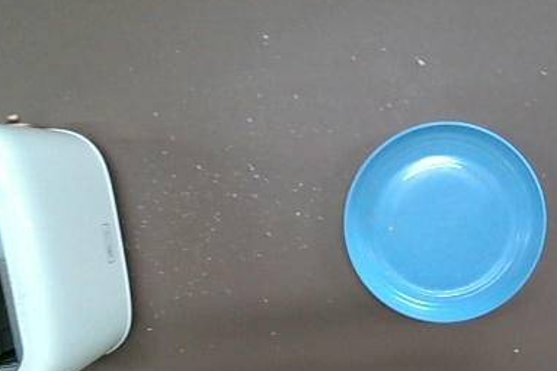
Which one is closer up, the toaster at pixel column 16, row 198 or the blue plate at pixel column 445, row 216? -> the toaster
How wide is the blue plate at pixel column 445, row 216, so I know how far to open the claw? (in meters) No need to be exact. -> around 0.20 meters
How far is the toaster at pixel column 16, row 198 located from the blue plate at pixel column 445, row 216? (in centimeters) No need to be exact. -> around 37 centimeters
